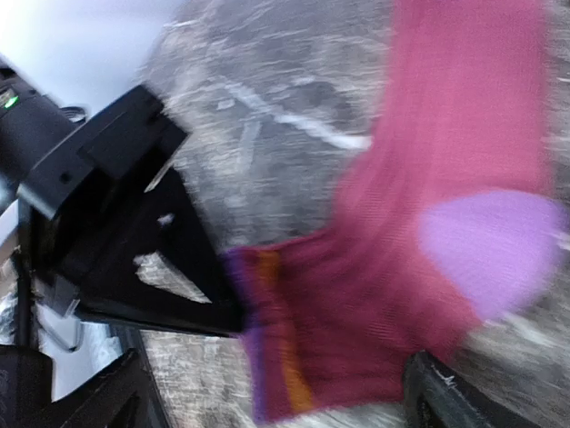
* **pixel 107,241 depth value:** 8.6 centimeters.
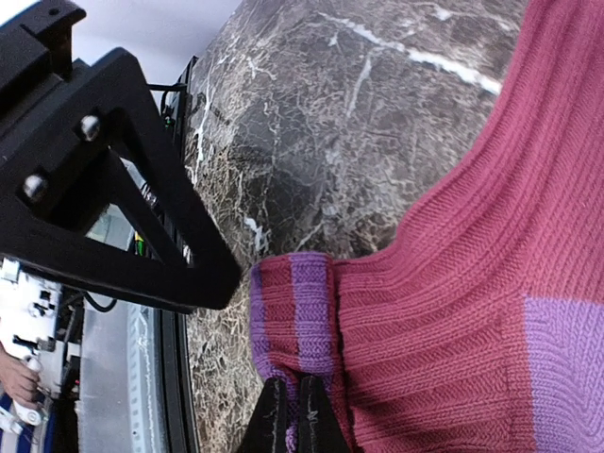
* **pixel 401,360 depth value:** 7.9 centimeters.
